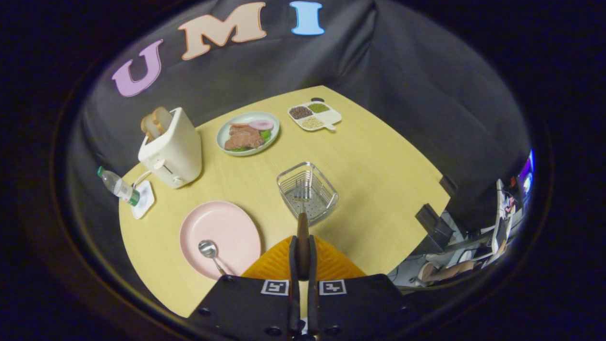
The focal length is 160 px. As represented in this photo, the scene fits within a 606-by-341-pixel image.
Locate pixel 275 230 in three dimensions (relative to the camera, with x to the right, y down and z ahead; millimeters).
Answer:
(-59, 145, 306)

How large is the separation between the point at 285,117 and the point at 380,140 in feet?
1.154

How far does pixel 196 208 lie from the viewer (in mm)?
293

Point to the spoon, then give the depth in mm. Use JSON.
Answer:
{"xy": [209, 250], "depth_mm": 251}

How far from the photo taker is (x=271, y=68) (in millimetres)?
562

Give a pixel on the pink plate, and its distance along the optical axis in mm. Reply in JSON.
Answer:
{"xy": [230, 227], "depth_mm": 296}

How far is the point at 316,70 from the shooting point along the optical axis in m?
0.650

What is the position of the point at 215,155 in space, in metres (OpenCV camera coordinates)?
(-0.267, -0.054, 0.427)

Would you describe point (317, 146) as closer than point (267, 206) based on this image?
No

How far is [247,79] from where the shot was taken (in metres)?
0.563

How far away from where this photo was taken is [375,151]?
448mm

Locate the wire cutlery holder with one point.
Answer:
[327, 185]

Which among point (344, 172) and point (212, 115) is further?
point (212, 115)

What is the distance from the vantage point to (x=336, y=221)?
0.319 m

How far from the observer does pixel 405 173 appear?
1.300ft

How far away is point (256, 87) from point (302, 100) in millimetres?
231

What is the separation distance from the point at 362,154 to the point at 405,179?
15.6cm

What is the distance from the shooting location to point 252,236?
28.7 cm

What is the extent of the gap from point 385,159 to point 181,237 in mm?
593

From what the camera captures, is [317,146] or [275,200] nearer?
[275,200]

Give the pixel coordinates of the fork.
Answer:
(302, 208)
